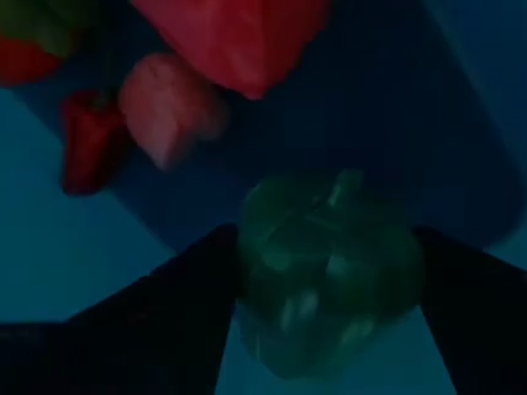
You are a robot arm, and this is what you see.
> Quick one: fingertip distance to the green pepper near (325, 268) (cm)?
2.5cm.
